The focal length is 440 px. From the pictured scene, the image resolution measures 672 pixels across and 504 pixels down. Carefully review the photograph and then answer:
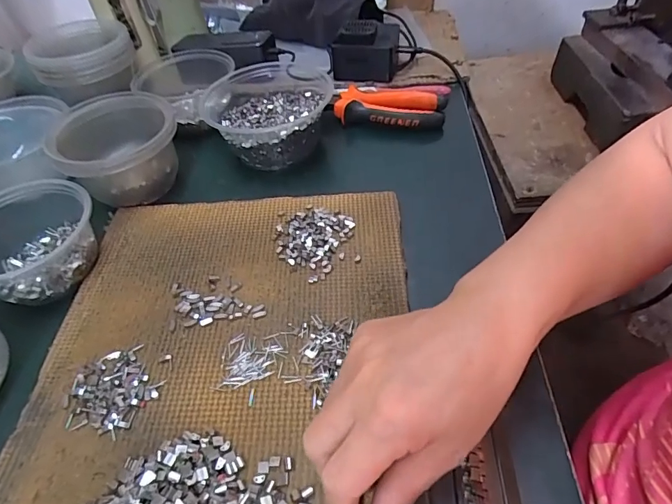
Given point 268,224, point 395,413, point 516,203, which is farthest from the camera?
point 516,203

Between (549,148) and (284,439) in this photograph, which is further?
(549,148)

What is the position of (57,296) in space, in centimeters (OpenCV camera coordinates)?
(-22.6, 3.6, 35.5)

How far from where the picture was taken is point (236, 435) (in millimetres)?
272

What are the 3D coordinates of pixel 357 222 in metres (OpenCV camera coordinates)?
(0.019, -0.026, 0.383)

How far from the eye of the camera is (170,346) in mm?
319

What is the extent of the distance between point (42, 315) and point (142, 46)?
40.6 cm

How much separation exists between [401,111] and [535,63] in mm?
253

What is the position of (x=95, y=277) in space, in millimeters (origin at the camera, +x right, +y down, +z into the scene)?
(-202, 21, 369)

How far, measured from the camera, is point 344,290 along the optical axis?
0.34 meters

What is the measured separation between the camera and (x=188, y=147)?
48.5 centimetres

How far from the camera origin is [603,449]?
1.007ft

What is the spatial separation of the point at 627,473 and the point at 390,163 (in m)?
0.34

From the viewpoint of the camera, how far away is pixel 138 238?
39.7 cm

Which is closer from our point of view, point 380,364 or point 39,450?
point 380,364

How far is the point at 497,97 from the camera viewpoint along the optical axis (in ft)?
1.81

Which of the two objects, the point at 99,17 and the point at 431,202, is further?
the point at 99,17

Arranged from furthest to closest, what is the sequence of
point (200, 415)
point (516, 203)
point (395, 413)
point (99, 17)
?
point (99, 17) > point (516, 203) > point (200, 415) > point (395, 413)

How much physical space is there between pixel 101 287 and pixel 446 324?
0.939ft

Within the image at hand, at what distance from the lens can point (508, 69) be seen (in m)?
0.59

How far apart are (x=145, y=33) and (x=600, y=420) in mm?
662

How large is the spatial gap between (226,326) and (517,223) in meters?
0.30

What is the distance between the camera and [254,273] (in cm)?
35.6
